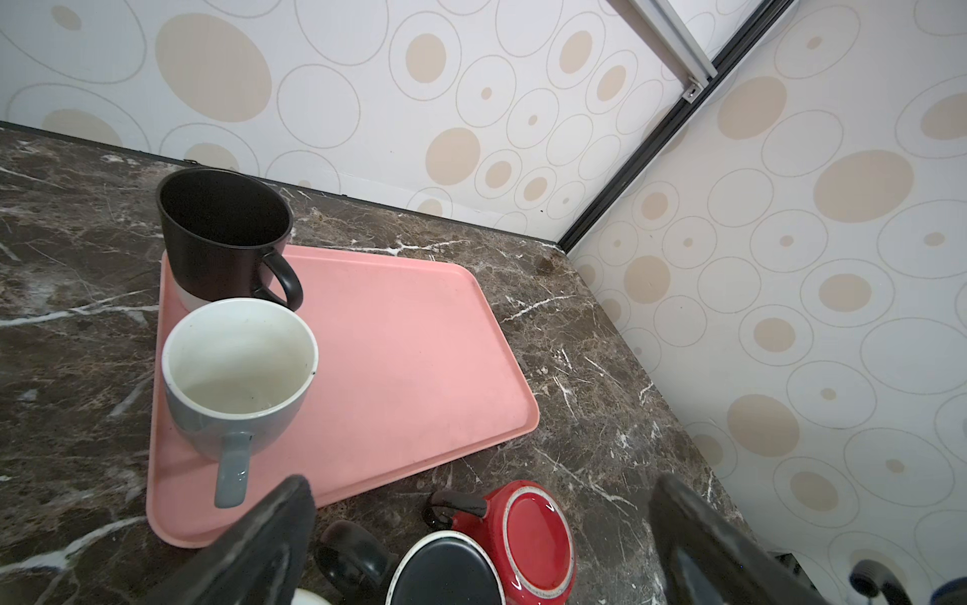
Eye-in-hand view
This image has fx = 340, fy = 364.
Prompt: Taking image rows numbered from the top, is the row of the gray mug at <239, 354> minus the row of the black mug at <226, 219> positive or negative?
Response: positive

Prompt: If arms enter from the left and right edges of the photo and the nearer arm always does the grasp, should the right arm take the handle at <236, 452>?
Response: no

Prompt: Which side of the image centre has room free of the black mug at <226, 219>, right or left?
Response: right

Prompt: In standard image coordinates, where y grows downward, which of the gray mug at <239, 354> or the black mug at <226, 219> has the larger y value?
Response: the gray mug

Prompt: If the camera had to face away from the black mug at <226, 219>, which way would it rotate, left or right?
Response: right

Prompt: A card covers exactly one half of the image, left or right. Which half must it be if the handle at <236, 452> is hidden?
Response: left

